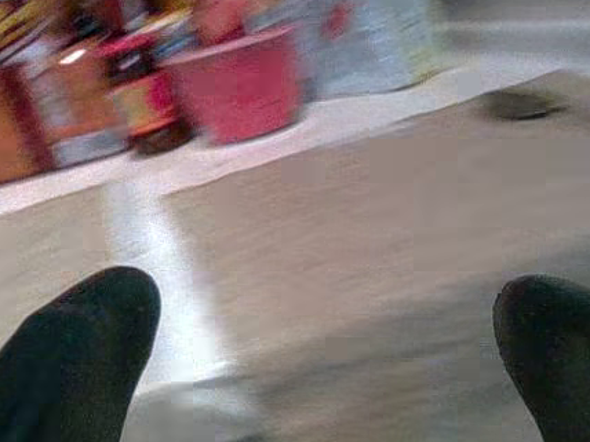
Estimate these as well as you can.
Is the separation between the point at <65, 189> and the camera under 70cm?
Yes.

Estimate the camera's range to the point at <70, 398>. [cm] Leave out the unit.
6.6

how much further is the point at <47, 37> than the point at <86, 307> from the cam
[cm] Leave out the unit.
46.5

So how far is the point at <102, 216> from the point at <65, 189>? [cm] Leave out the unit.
13.4

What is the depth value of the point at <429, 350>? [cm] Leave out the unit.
22.0

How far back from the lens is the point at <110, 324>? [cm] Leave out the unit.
8.2

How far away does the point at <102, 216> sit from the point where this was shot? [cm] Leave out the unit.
39.4

